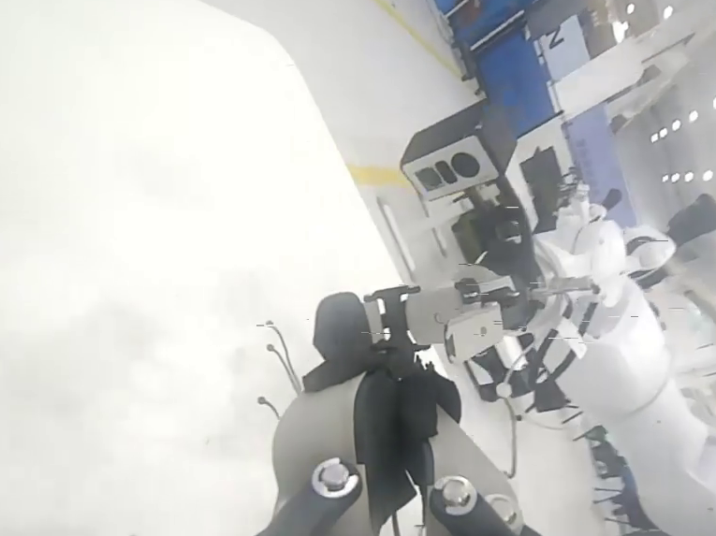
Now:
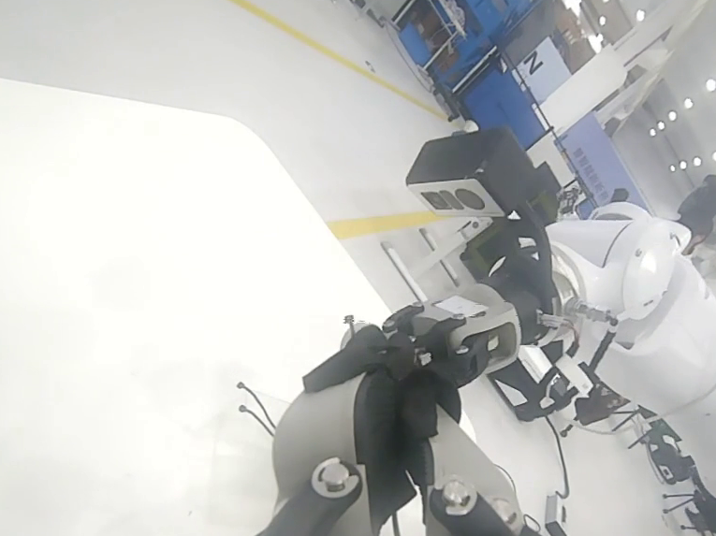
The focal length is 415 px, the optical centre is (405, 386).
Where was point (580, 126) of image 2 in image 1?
[588, 116]
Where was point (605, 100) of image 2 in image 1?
[616, 94]
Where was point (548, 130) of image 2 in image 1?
[558, 113]
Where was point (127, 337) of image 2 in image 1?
[157, 251]
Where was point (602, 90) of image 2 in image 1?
[616, 83]
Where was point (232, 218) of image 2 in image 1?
[261, 143]
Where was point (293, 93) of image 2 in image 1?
[307, 11]
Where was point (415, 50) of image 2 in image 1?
out of view
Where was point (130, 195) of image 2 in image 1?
[164, 96]
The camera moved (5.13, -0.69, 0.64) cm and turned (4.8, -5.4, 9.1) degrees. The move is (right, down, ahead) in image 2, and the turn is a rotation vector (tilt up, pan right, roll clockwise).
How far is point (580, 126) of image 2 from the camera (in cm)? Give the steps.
In image 1: (588, 116)
Lens distortion: small
Without the rotation = (588, 116) rotated by (-4.8, 5.4, -9.1) degrees = (583, 125)
Parallax in x = 583 − 580 = 3 px, too small to triangulate
Estimated depth ≈ 531.5 cm
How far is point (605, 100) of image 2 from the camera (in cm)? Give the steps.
In image 1: (616, 94)
Lens distortion: small
Without the rotation = (616, 94) rotated by (-4.8, 5.4, -9.1) degrees = (607, 99)
Parallax in x = 607 − 605 = 2 px, too small to triangulate
Estimated depth ≈ 537.9 cm
